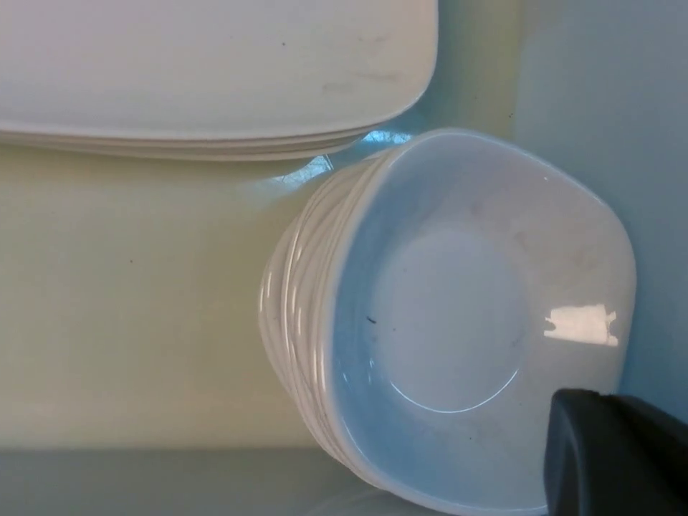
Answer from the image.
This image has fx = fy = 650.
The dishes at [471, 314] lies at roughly 25 cm from the camera.
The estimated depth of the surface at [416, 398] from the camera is 24 cm.
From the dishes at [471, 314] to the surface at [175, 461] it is 13 cm.
